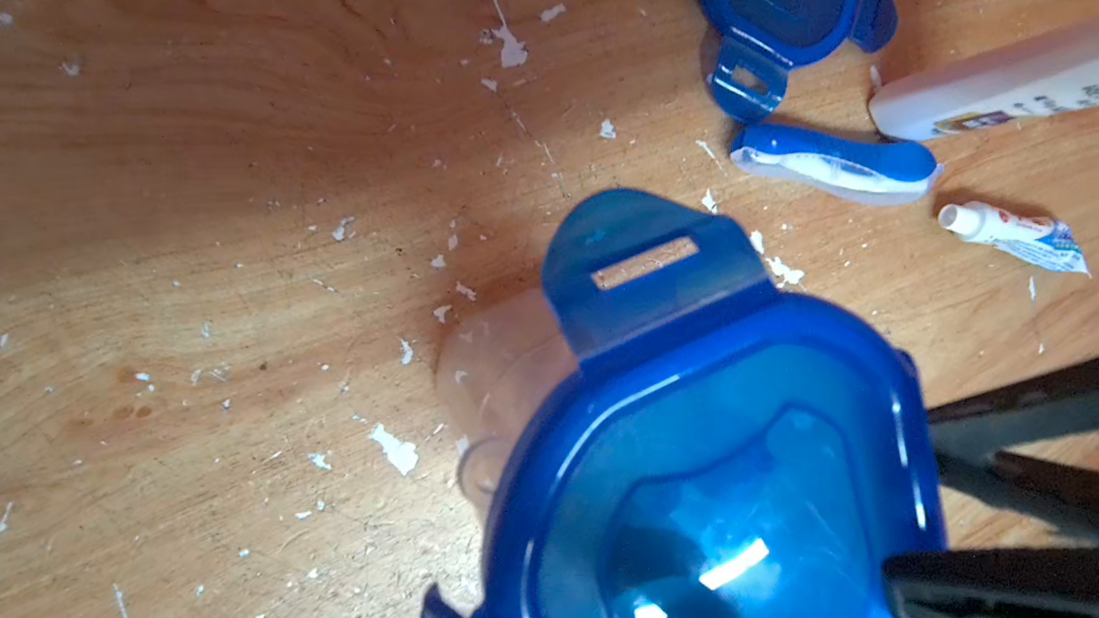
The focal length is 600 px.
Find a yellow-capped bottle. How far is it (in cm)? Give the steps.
Location: (1060, 62)
Edge pixels: (1059, 29), (1077, 110)
Apparent size = √((1077 − 1059)² + (110 − 29)²) = 83 px
Actual size ≈ 2.7 cm
Distance = focal length × actual size / apparent size = 600 × 2.7 / 83 = 19.5 cm
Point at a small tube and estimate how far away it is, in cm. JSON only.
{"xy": [1014, 241], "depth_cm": 29.4}
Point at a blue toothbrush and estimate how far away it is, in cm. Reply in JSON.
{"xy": [839, 162], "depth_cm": 25.5}
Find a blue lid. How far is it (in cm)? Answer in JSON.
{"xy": [706, 519], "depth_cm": 9.6}
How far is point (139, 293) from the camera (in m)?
0.183
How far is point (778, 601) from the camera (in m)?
0.105
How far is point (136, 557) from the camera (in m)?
0.190
